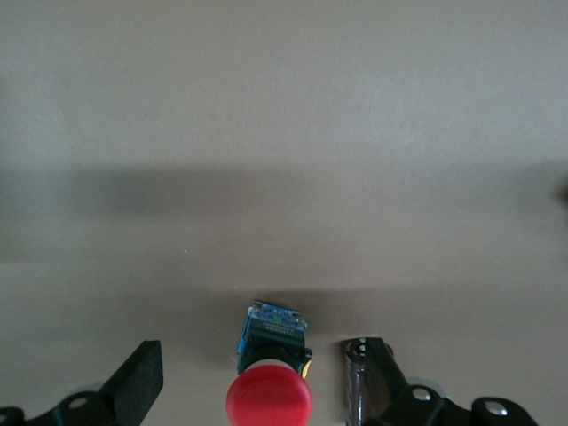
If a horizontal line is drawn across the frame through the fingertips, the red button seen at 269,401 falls below it.
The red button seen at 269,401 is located 1 in from the end effector's fingertips.
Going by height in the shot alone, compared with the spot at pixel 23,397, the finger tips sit higher.
